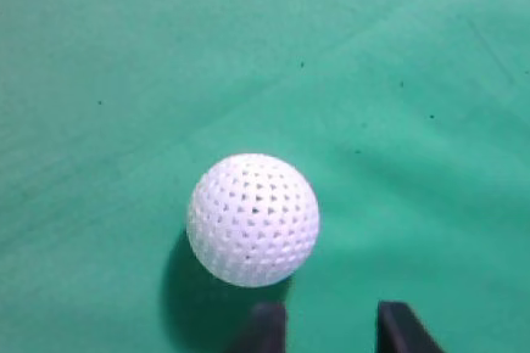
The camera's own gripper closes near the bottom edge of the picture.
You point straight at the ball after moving 2.2 cm to the left and 0.6 cm up.
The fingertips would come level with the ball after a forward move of 5.1 cm.
